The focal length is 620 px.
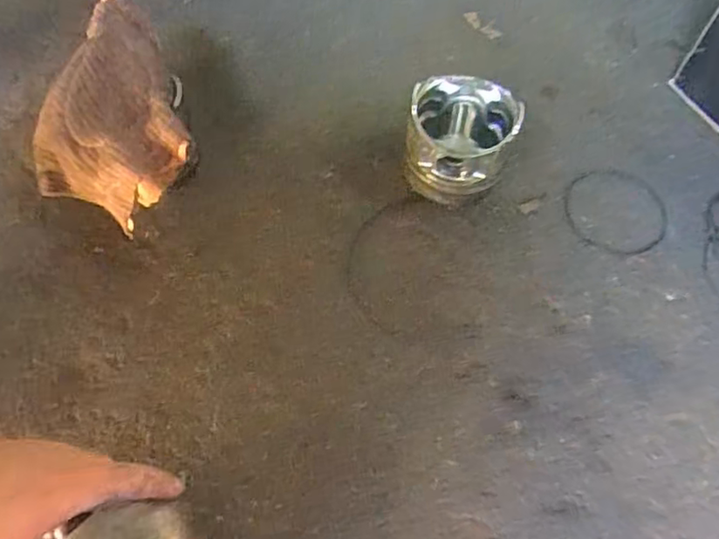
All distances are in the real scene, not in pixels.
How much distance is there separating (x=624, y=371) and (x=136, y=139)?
442 millimetres

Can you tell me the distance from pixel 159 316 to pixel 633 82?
538mm

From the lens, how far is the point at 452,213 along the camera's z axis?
579 millimetres

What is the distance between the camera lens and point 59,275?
54.1 cm

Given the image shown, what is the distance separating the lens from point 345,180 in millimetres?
598

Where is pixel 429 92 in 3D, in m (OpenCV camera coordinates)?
(0.064, -0.161, 0.569)

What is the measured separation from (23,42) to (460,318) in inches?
22.07

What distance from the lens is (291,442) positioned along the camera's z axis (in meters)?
0.48

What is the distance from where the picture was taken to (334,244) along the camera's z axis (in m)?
0.56

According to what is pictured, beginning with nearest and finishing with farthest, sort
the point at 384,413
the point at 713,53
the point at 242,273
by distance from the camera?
the point at 384,413 → the point at 242,273 → the point at 713,53

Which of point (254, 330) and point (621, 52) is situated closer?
point (254, 330)

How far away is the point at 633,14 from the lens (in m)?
0.72

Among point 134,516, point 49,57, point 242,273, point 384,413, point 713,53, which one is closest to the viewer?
point 134,516

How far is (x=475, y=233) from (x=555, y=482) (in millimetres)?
221

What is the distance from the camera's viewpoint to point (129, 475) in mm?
353

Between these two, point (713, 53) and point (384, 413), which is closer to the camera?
point (384, 413)

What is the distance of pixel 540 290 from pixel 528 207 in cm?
8.4

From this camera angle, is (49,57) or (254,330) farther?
(49,57)

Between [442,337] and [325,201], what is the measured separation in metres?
0.17

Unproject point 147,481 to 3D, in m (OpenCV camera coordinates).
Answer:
(-0.122, 0.122, 0.358)

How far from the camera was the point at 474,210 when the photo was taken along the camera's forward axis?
578 millimetres

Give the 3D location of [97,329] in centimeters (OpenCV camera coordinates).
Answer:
(-21.9, 5.0, 51.9)

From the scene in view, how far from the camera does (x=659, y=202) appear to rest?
1.948 ft
